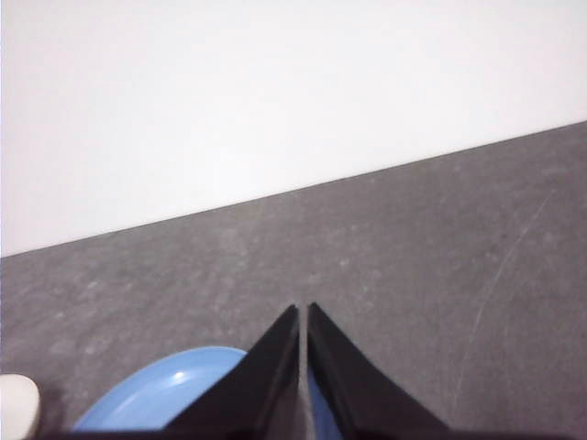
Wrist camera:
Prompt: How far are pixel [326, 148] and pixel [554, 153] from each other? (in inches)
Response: 13.9 inches

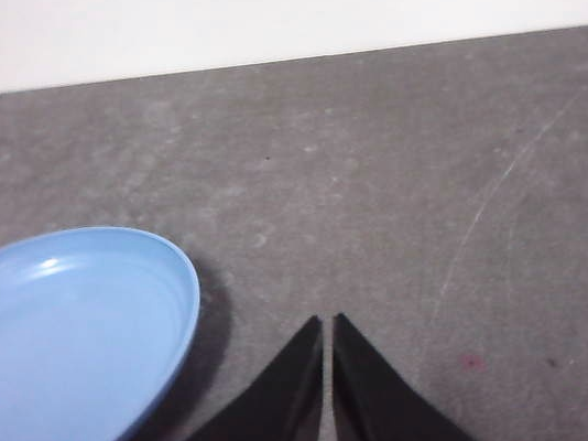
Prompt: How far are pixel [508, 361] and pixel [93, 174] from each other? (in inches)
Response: 15.7 inches

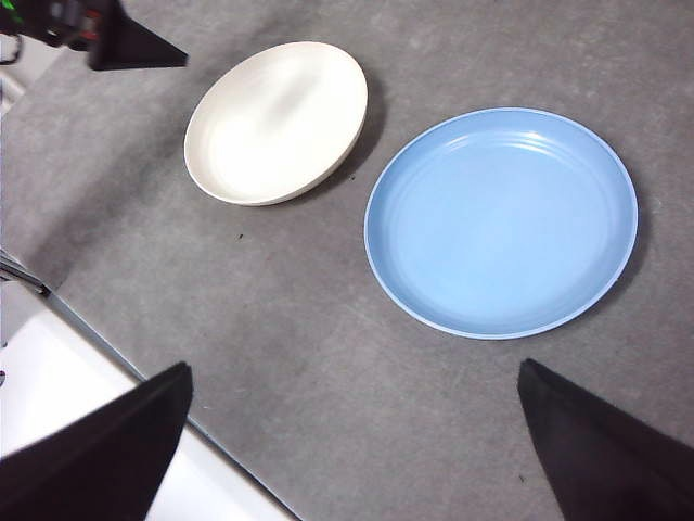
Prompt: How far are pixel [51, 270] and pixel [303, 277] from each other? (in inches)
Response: 11.8 inches

